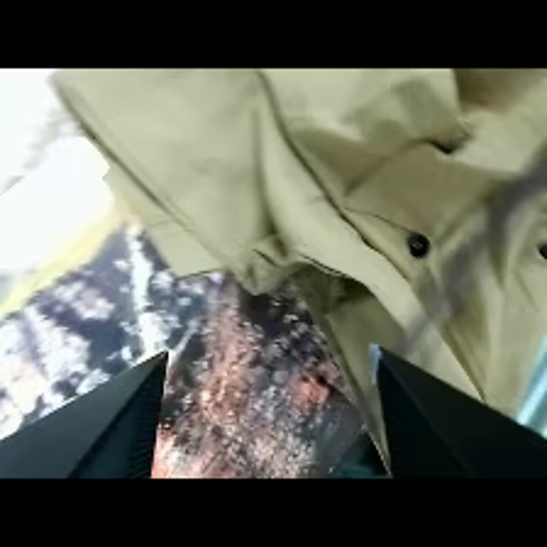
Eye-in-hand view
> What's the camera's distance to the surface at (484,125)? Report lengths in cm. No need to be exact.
44 cm
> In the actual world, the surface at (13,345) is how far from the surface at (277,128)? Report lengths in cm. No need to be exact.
23 cm
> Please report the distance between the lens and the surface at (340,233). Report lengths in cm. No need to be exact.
39 cm
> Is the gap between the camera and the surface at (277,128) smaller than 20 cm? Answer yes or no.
no
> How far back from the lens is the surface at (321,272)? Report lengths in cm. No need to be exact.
42 cm
